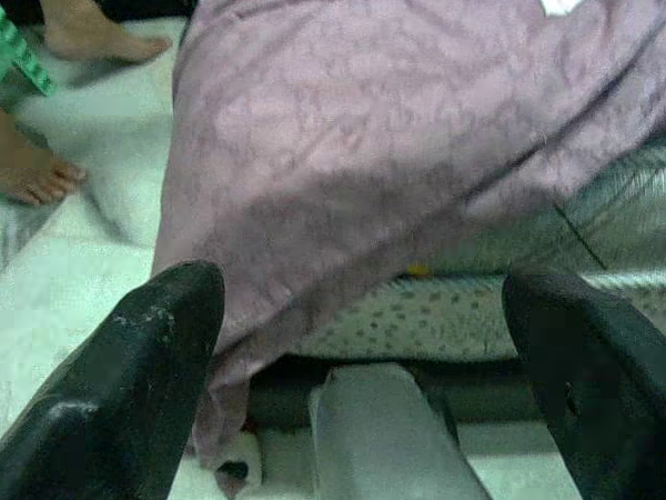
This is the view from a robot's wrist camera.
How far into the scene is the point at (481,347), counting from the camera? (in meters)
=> Around 0.357 m.
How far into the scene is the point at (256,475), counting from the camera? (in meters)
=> Around 0.515 m.
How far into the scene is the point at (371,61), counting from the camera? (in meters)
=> Around 0.215 m.
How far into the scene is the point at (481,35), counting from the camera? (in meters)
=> Around 0.223 m.
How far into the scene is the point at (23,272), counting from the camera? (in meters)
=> Around 0.735 m.
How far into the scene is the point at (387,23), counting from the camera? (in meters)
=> Around 0.229 m.
